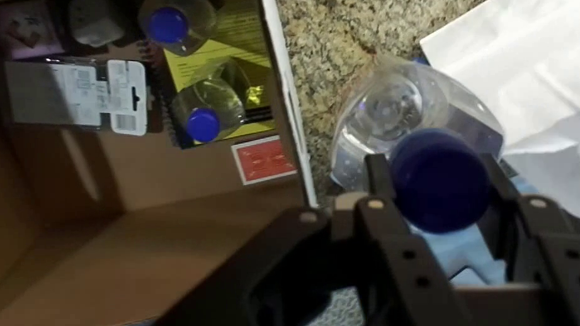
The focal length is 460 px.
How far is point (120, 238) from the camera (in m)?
0.606
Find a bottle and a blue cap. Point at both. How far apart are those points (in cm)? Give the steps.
Bottle: at (177, 19), depth ≈ 39.4 cm
Blue cap: at (440, 179), depth ≈ 14.9 cm
Gap across the image ≈ 21.2 cm
Depth gap = 39.4 − 14.9 = 24.5 cm
Straight-line distance = √(gap across the image² + depth gap²) = √(21.2² + 24.5²) = 32.4 cm
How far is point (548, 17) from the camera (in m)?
0.466
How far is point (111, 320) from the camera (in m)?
0.454
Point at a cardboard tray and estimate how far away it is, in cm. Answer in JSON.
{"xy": [96, 219], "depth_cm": 66.5}
